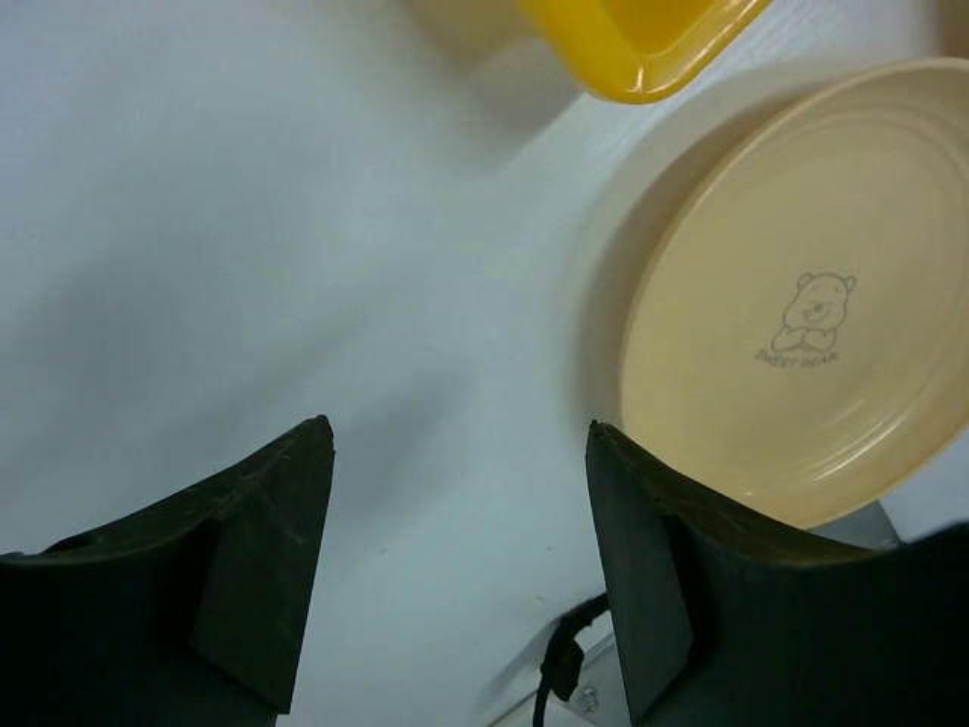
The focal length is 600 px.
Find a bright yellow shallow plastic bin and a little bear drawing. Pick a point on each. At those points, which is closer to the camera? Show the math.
Bright yellow shallow plastic bin: at (633, 52), depth ≈ 13.2 cm
Little bear drawing: at (815, 314), depth ≈ 25.0 cm
Comparison: 13.2 < 25.0
Answer: bright yellow shallow plastic bin
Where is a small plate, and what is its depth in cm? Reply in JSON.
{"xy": [795, 371], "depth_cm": 26.2}
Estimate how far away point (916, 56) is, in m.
0.21
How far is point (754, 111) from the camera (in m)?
0.20
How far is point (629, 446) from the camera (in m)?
0.12
